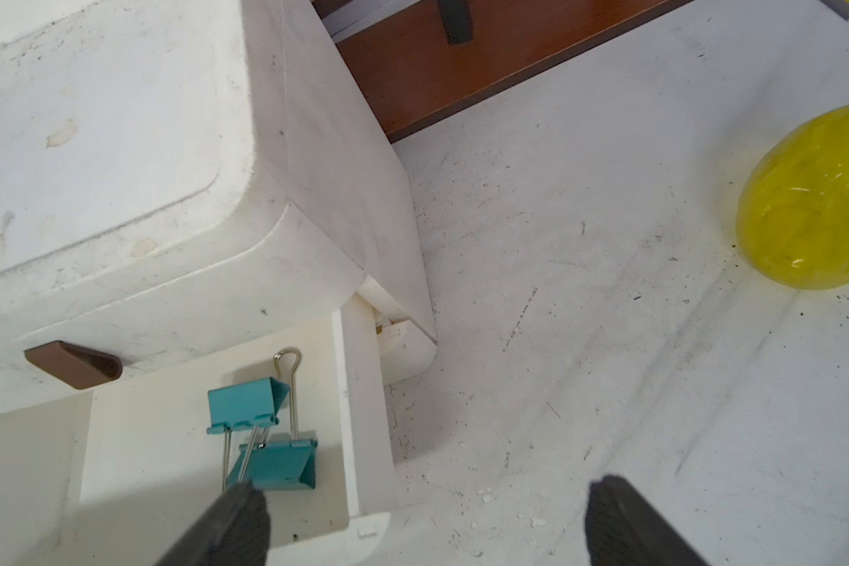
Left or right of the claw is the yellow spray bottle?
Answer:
Should be right.
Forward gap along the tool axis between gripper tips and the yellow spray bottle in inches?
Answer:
Approx. 7.0 inches.
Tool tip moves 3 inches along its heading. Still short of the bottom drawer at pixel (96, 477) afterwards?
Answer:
yes
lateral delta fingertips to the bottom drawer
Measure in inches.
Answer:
8.9 inches left or so.
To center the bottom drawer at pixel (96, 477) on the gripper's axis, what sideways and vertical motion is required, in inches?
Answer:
It's 8.9 inches left and 7.7 inches down in the gripper's frame.
